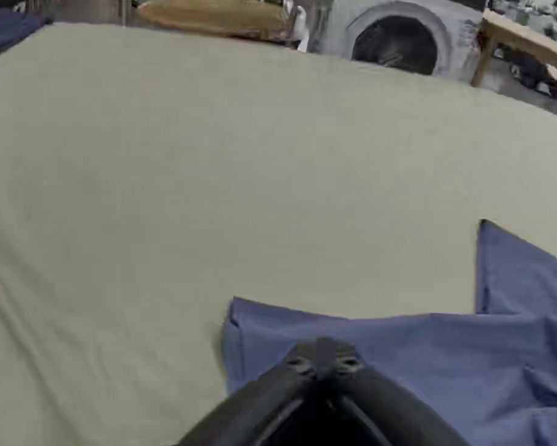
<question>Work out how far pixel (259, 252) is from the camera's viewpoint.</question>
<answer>It's roughly 31.5cm from the lens.</answer>
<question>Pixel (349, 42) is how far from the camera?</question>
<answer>That's 114.6cm.</answer>
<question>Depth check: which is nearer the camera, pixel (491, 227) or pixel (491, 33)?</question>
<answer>Pixel (491, 227) is closest.</answer>
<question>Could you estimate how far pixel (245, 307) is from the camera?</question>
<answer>Pixel (245, 307) sits about 26.5cm away.</answer>
